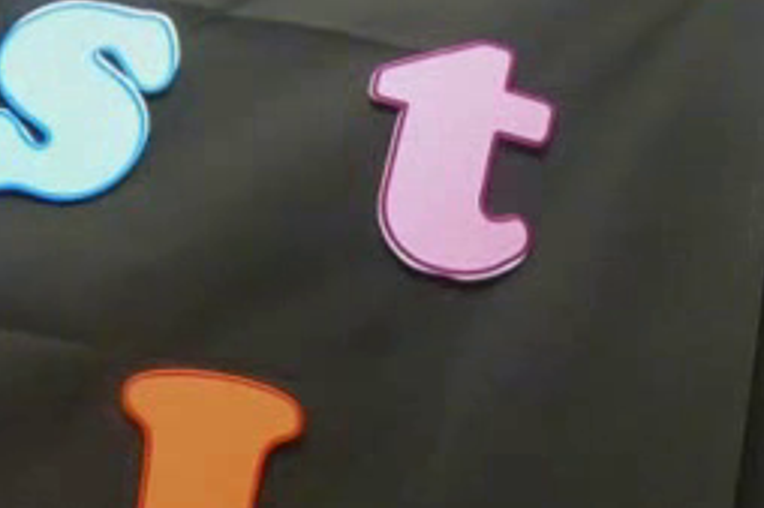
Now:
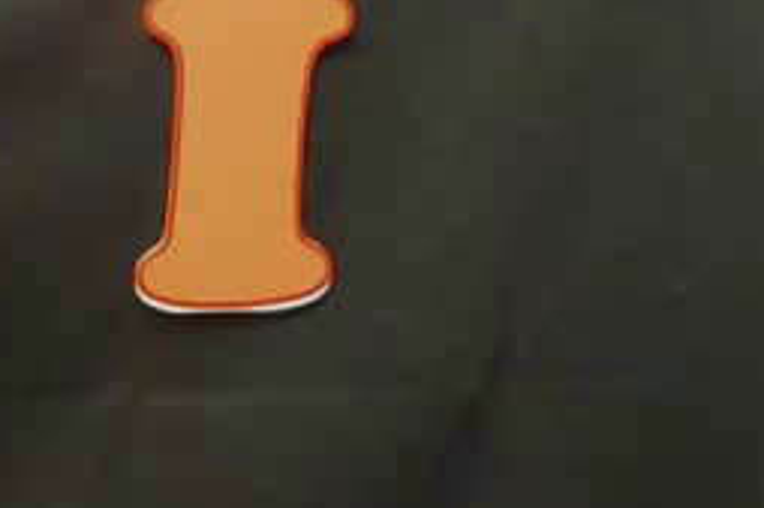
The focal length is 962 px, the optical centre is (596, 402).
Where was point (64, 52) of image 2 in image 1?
[52, 412]
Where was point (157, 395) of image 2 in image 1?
out of view
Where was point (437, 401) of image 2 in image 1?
out of view
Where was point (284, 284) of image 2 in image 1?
out of view
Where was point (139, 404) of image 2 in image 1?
out of view
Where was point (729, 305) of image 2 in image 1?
out of view
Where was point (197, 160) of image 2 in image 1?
out of view
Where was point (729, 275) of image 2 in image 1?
out of view
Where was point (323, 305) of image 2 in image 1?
out of view
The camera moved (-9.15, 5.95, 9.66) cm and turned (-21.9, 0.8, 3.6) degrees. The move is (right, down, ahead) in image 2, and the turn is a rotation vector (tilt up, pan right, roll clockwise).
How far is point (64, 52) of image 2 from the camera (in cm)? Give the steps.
Same point in image 1: (52, 412)
Lens distortion: too large to triangulate
Depth by eye ~ 58.4 cm
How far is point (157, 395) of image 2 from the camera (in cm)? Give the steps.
Same point in image 1: out of view, so can't triangulate
Depth by eye ~ 72.7 cm
